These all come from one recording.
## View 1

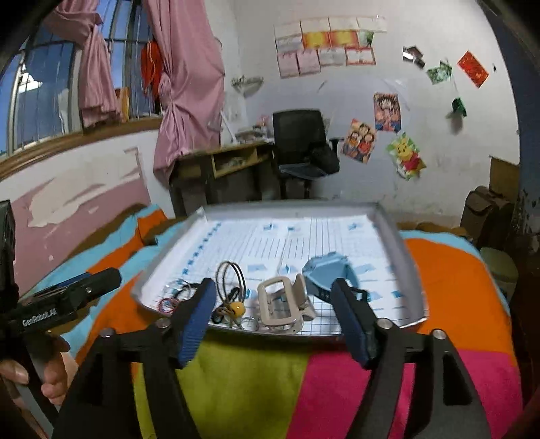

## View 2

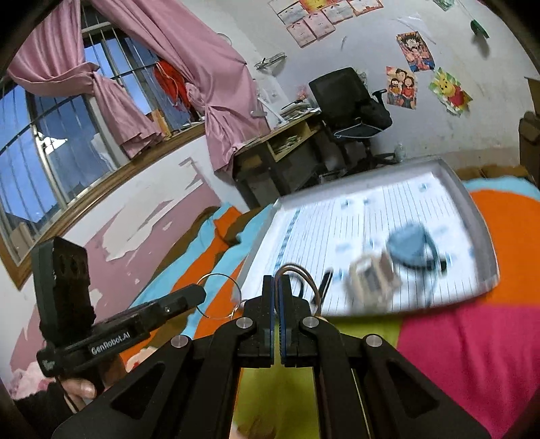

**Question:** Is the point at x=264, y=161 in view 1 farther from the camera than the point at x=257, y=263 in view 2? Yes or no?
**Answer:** Yes.

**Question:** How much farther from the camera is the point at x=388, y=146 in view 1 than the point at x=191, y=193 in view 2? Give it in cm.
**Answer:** 44.6

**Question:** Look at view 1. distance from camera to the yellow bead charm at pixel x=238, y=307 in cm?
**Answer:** 19.6

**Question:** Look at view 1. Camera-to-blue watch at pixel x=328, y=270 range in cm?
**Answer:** 20.3

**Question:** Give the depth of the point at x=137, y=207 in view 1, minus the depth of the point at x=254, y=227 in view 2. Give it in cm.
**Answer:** 22.4

